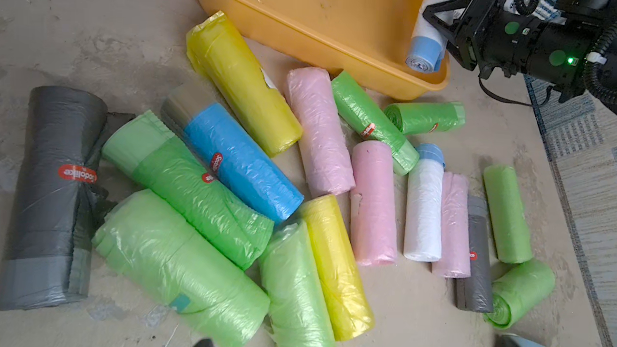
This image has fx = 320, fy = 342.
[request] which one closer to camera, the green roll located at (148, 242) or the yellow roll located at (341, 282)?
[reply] The green roll.
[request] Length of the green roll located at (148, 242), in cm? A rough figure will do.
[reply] 13 centimeters.
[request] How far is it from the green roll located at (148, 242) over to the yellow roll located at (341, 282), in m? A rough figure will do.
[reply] 0.16 meters.
